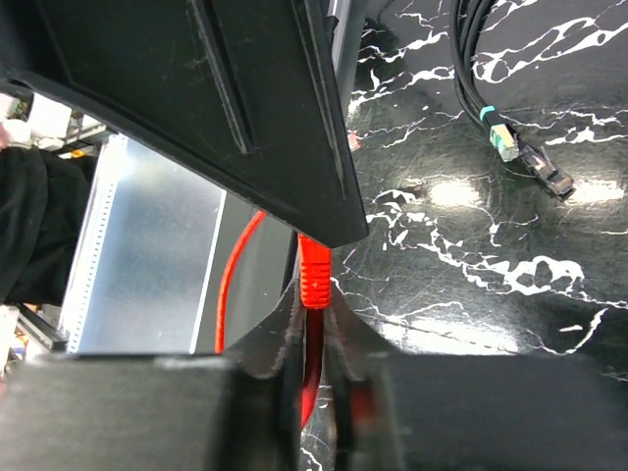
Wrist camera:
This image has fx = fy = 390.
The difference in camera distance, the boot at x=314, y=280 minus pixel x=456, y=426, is 7.2 centimetres.
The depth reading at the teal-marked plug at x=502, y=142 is 23.8 centimetres.
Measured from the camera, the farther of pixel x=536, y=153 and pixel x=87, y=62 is pixel x=536, y=153.
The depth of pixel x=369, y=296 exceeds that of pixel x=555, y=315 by 8.6 centimetres.
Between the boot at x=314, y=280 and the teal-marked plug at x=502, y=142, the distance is 18.7 centimetres.
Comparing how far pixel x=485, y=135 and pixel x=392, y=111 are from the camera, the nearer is pixel x=485, y=135.
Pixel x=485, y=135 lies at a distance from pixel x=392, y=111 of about 9.0 centimetres.
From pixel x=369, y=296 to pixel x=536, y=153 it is 16.1 centimetres.
